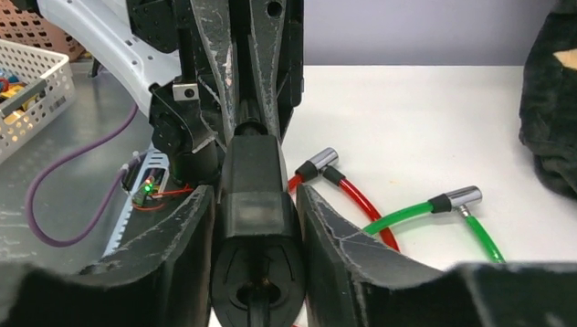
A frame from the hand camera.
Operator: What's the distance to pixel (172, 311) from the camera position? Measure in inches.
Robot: 3.0 in
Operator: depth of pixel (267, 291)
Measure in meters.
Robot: 0.110 m
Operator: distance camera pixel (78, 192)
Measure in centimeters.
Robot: 50.3 cm
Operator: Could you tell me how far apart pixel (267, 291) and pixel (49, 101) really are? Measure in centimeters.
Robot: 61.5 cm
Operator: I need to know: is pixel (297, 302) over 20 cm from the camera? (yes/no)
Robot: no
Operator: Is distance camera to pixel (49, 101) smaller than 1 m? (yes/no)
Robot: yes
